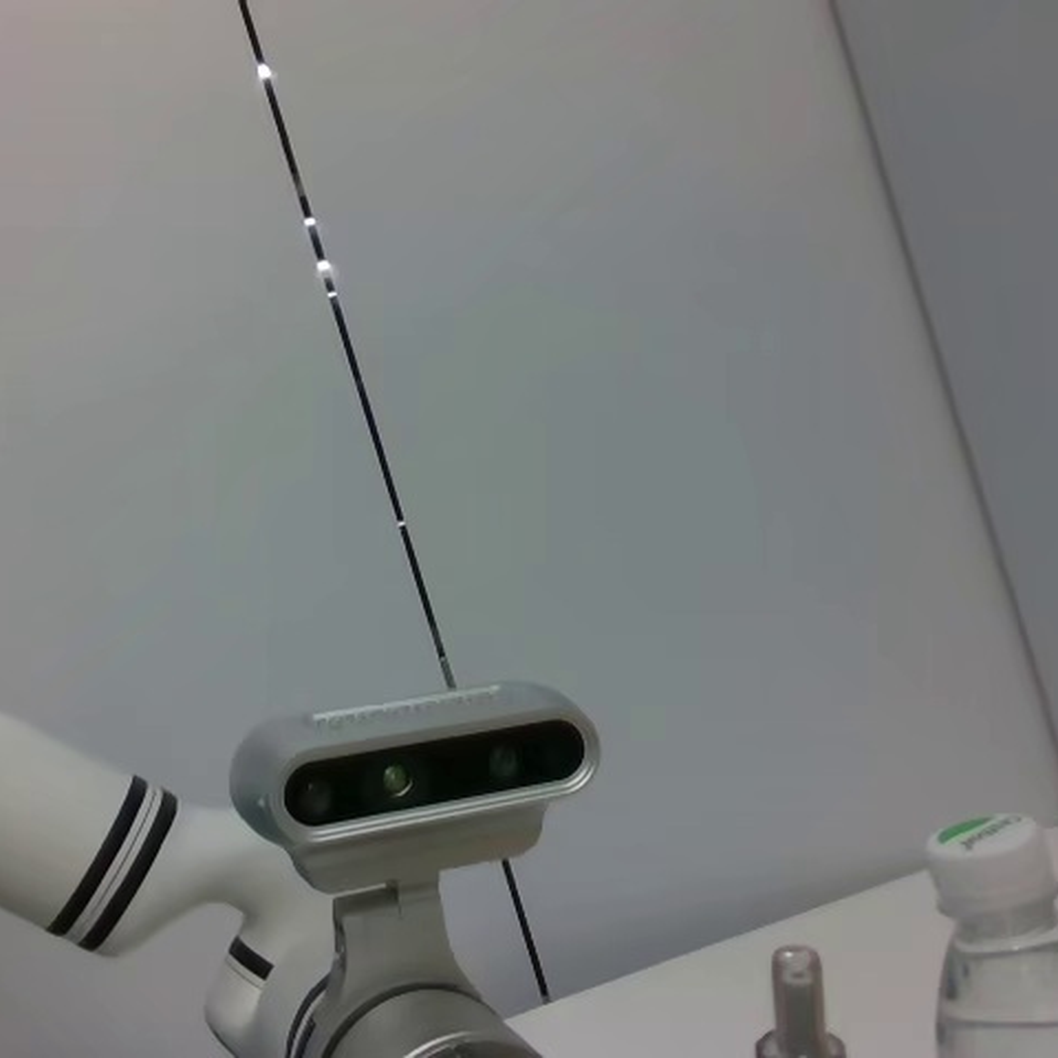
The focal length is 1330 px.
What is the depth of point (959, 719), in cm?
85.0
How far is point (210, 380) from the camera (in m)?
0.809
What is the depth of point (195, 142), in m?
0.804
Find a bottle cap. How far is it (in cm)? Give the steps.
Location: (990, 860)
Opposite edges: (934, 878), (1047, 850)
Span in the image = sqrt((1047 - 934)^2 + (878 - 850)^2) = 116 px
Real span ≈ 3.0 cm
Distance = focal length * real span / span in the image = 1330 * 3.0 / 116 = 34.4 cm
